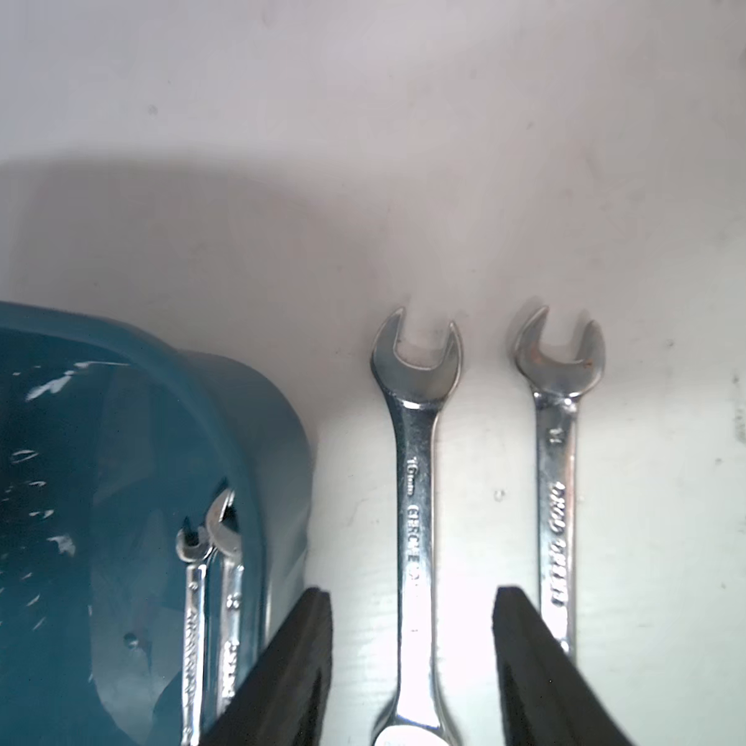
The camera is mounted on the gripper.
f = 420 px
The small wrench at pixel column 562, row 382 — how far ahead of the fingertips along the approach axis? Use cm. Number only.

6.7

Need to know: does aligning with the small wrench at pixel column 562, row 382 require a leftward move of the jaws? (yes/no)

No.

